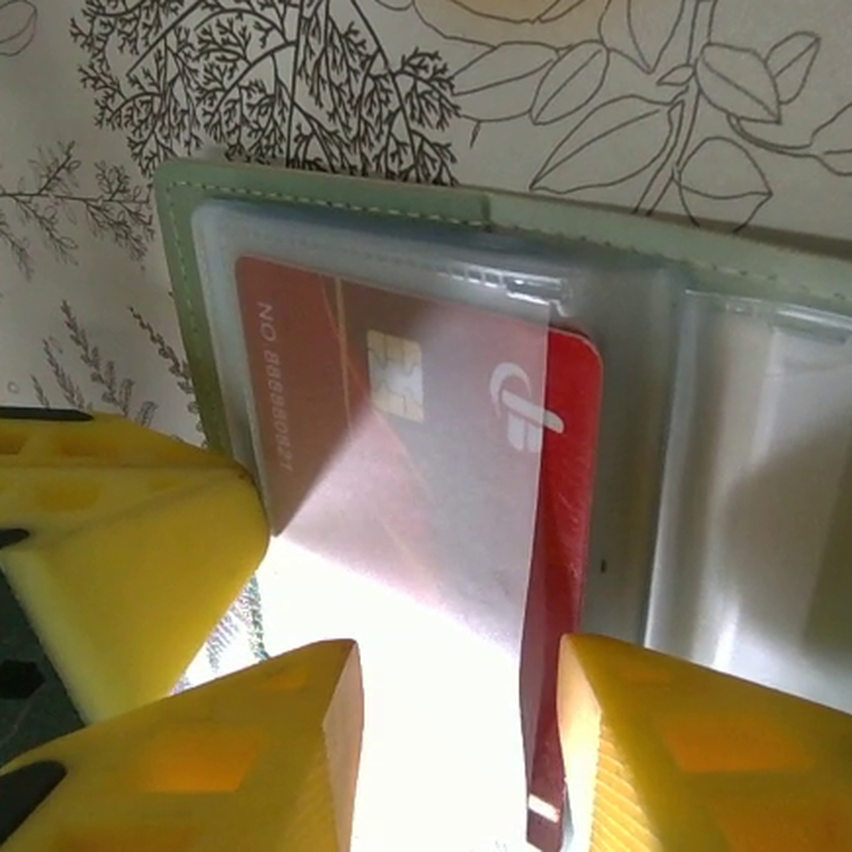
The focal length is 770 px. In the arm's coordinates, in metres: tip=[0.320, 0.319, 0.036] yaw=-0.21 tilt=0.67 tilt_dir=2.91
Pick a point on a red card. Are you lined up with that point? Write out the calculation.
Red card: pixel (568, 500)
Going straight down, the gripper lands at: (502, 632)
Offset right in the picture ≈ 0.008 m
Offset up in the picture ≈ 0.024 m
Picture right, in the arm's axes = (cos(yaw), sin(yaw)) = (cos(-0.21), sin(-0.21)) = (0.978, -0.208)
Picture up, in the arm's axes = (-sin(yaw), cos(yaw)) = (0.208, 0.978)
Move = offset right * picture right + offset up * picture up = 0.008 * (0.978, -0.208) + 0.024 * (0.208, 0.978) = (0.013, 0.022) m
Goal = tip + move = (0.320, 0.319) + (0.013, 0.022) = (0.333, 0.341) m
Distance to move = sqrt(0.013^2 + 0.022^2) = 0.026 m
Lined up (within 0.02 m)? 0.026 >= 0.02, so no
